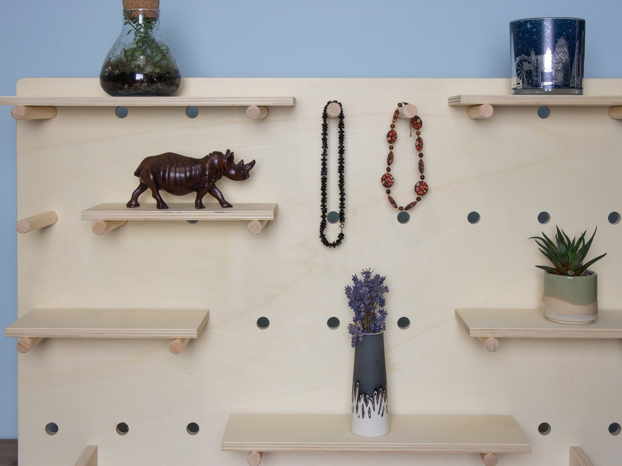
Report the point-to-point distance between the carved wooden rhino figurine at (187, 176) and the dark grey vase at (369, 388).
A) 0.17 m B) 0.35 m C) 0.72 m D) 0.08 m
B)
Estimate the distance that separates the black beaded necklace at (326, 176) and point (508, 216).
A) 0.40 m B) 0.24 m
B)
Less than 0.8 m between the lens and the dark grey vase?
A) No B) Yes
A)
